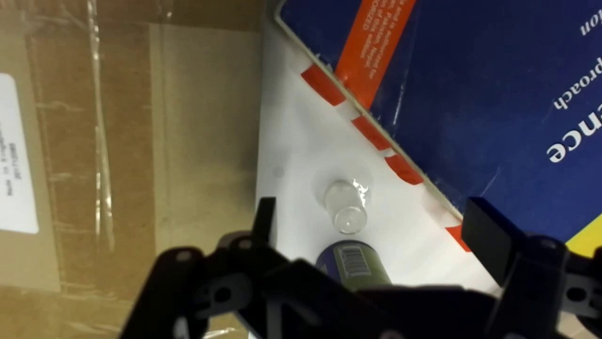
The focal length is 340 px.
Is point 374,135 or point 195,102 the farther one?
point 374,135

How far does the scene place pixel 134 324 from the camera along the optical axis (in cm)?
8.2

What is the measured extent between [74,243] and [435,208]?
22.5 centimetres

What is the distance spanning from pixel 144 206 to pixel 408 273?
202 millimetres

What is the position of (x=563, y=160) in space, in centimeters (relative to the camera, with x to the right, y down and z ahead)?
(15.1, -0.6, 20.1)

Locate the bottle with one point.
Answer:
(354, 263)

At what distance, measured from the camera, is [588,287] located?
11.1 cm

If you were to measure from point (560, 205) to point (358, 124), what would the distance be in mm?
134

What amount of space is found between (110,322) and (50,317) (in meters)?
0.03

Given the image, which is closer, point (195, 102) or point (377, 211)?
point (195, 102)

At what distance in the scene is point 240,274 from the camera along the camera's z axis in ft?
0.36

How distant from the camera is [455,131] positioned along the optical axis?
0.19 meters

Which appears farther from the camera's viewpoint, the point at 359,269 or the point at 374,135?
the point at 359,269

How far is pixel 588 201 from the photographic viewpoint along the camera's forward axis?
211mm

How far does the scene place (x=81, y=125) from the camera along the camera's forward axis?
151 millimetres

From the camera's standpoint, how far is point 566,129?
0.641 feet

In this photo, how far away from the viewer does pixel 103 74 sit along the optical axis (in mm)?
144

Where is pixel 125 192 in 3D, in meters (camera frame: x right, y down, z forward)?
(-0.083, 0.010, 0.161)

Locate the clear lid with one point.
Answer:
[347, 207]
